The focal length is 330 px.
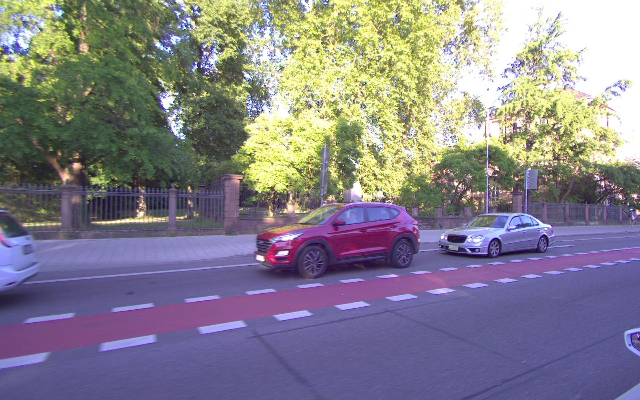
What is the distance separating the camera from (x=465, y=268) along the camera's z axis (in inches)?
320

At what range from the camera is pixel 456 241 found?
1065 cm

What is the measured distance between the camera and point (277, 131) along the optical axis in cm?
1696

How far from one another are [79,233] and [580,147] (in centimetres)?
3742

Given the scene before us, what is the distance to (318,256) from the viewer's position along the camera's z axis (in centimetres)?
725

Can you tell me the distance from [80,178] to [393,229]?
585 inches

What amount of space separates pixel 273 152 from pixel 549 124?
99.7 ft

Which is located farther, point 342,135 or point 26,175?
point 26,175

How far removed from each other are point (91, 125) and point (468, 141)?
25940mm

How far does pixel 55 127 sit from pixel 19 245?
8.96 meters

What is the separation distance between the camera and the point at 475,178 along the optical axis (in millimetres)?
23395

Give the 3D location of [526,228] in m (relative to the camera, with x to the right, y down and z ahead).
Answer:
(7.13, 0.87, 11.47)

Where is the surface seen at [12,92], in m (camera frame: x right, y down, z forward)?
(-10.82, -3.68, 11.46)

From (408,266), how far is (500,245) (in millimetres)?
4428

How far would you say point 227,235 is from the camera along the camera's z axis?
14313 millimetres

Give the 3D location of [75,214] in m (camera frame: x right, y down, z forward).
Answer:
(-11.29, 0.55, 15.02)

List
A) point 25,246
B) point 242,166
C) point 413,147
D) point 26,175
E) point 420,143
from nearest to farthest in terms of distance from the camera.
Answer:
point 25,246
point 242,166
point 26,175
point 413,147
point 420,143

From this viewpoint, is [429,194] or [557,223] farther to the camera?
[557,223]

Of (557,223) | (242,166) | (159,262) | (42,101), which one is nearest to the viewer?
(159,262)

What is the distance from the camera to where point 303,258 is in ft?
22.9

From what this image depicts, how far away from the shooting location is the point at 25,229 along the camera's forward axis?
5880 mm

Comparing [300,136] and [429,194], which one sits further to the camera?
[429,194]

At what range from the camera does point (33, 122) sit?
11083mm
